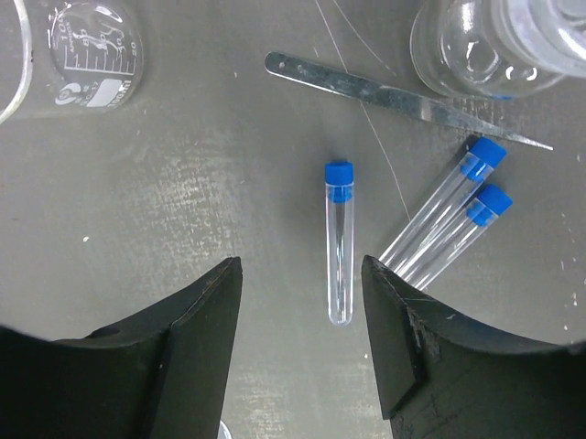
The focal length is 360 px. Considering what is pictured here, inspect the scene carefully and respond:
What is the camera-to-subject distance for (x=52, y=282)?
211 mm

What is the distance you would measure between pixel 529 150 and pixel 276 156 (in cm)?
11.3

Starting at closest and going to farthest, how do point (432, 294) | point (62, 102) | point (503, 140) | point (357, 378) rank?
1. point (62, 102)
2. point (503, 140)
3. point (432, 294)
4. point (357, 378)

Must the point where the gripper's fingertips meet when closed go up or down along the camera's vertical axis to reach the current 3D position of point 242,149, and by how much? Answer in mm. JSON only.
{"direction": "up", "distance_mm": 53}

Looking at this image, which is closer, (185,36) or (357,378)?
(185,36)

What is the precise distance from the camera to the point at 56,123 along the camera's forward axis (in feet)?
0.59

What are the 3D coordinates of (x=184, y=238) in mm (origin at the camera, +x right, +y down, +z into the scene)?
(-60, 10, 191)

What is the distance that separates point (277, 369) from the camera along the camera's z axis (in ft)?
0.69

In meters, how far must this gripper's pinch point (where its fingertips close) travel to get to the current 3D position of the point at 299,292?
0.05

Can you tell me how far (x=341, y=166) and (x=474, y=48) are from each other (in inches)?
2.83

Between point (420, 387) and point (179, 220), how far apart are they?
0.484 ft

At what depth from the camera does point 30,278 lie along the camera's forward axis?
213 millimetres

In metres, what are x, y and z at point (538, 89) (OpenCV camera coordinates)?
(0.099, -0.054, 0.145)

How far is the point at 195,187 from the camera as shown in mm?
181

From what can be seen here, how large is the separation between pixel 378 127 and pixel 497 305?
109 mm

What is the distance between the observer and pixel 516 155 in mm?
157

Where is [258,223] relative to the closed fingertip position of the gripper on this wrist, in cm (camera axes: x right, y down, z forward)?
(-2.1, -1.7, 3.3)

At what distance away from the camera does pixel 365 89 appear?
0.15 m

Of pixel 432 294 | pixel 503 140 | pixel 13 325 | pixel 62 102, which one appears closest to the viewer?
pixel 62 102

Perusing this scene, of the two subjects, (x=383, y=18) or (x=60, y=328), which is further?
(x=60, y=328)

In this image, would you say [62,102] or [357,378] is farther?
[357,378]

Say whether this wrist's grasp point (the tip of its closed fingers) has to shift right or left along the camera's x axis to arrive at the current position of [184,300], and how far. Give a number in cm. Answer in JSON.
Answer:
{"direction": "left", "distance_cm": 3.1}

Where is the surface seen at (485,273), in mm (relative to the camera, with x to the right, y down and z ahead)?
(93, 27, 176)

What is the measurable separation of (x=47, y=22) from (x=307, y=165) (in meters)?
0.11

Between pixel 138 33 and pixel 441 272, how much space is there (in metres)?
0.18

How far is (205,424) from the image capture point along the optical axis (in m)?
0.10

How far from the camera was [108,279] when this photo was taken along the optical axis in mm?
206
